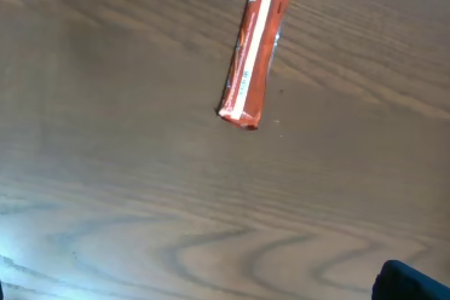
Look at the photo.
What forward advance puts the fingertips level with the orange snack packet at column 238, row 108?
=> The orange snack packet at column 238, row 108 is 343 millimeters ahead.
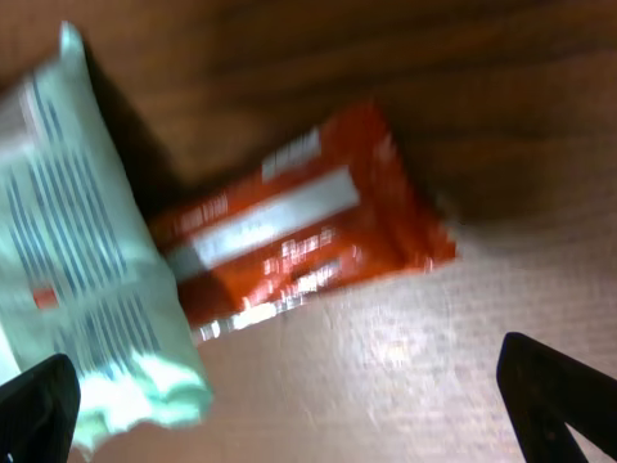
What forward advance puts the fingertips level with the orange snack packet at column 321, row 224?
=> The orange snack packet at column 321, row 224 is 32 millimeters ahead.
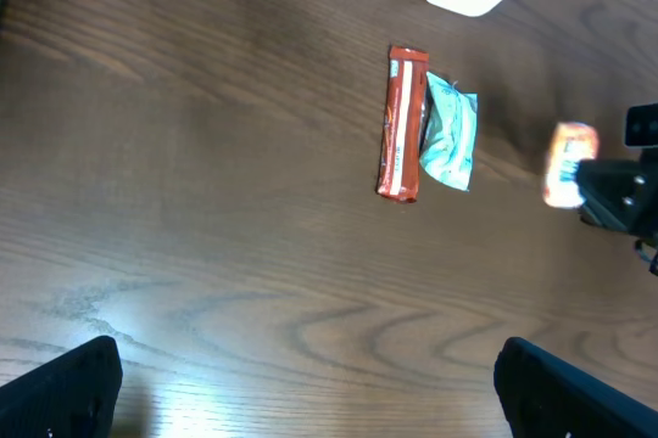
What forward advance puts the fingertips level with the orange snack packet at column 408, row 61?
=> The orange snack packet at column 408, row 61 is 410 millimeters ahead.
